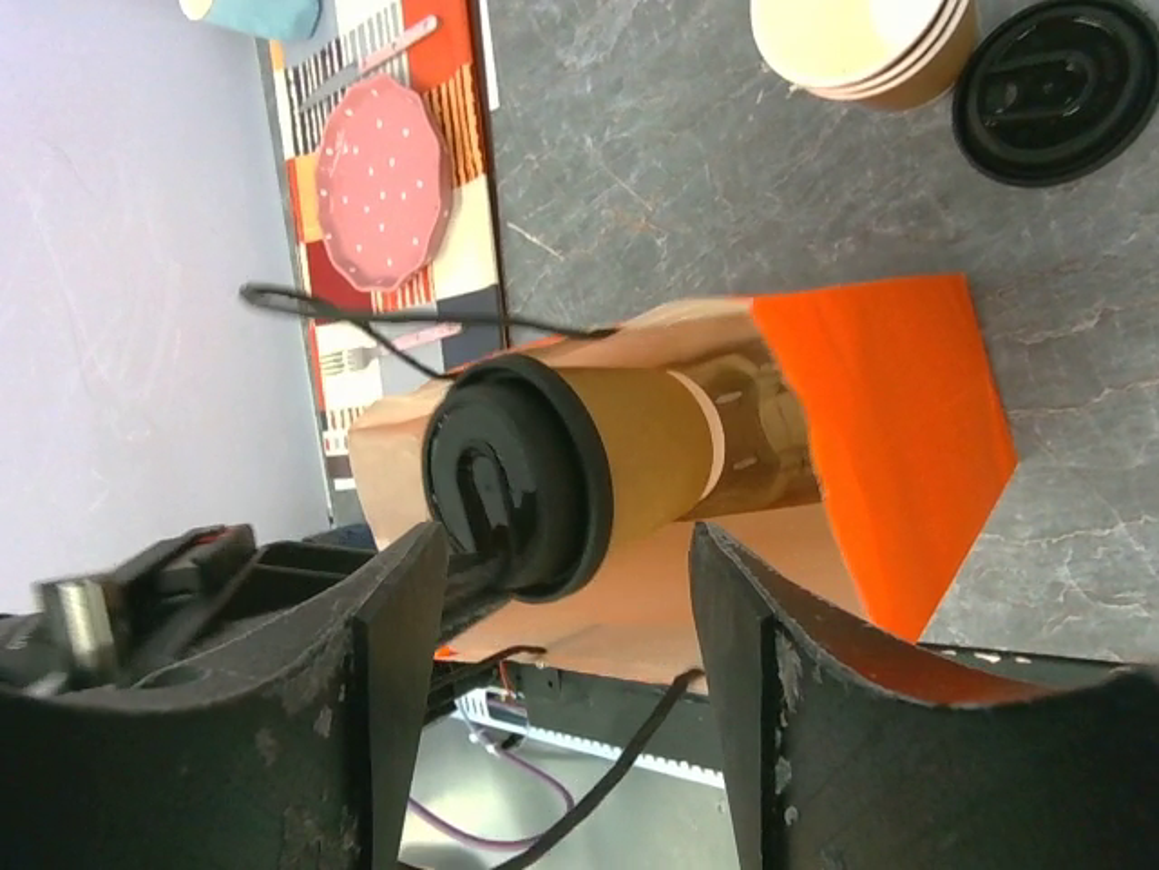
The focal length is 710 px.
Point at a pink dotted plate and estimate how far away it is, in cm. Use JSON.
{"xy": [384, 164], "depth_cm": 67.2}
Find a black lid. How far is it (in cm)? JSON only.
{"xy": [517, 475], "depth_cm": 22.3}
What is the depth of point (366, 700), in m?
0.091
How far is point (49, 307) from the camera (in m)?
0.700
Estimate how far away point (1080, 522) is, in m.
0.375
